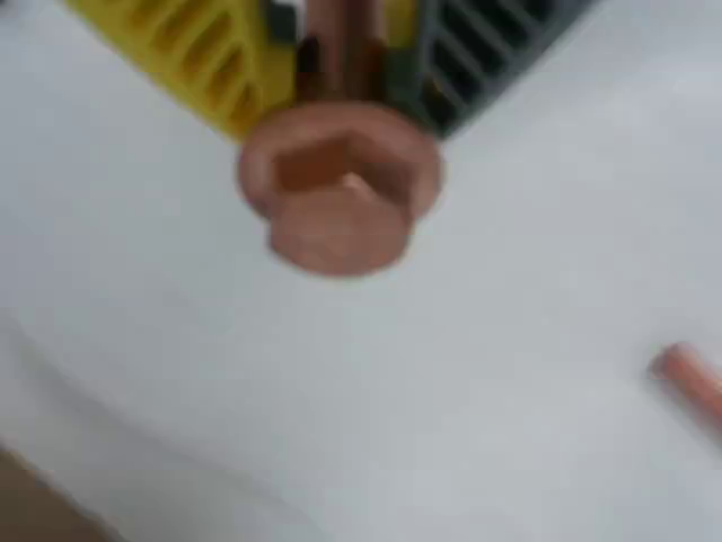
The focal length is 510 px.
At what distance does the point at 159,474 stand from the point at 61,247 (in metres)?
0.128

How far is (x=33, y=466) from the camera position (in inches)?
9.83

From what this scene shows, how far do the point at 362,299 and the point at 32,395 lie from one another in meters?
0.175

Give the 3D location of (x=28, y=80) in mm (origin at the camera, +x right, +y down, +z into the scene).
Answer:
(-180, -103, 276)

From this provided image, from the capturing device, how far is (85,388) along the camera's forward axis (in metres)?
0.259

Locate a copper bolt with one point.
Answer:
[340,198]

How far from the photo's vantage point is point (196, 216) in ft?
0.926

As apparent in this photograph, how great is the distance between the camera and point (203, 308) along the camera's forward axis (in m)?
0.275

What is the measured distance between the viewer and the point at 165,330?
27.0 cm

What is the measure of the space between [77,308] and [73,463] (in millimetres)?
77

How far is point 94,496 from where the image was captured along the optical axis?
25.2 cm

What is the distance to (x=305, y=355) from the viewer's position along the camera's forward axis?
279 millimetres

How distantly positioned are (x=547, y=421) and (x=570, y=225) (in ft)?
0.387

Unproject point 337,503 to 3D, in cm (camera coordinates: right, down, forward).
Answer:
(-1.2, 12.1, 26.8)

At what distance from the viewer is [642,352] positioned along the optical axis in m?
0.310
